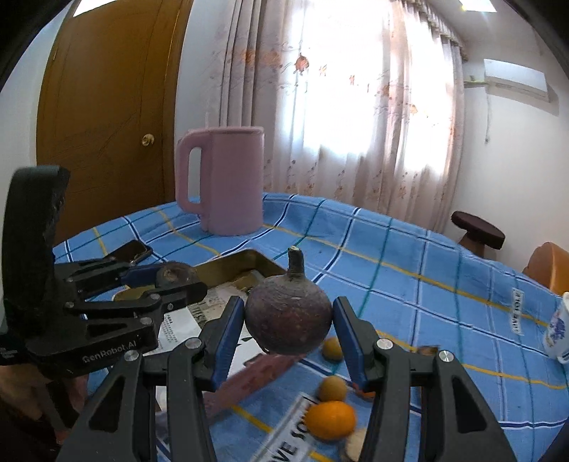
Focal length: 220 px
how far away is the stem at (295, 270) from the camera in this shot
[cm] ~12 centimetres
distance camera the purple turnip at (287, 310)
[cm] ~10 centimetres
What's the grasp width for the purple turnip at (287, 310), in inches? ~2 inches
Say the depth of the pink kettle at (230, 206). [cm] ~41 centimetres
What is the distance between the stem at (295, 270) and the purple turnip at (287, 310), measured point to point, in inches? ~1 inch
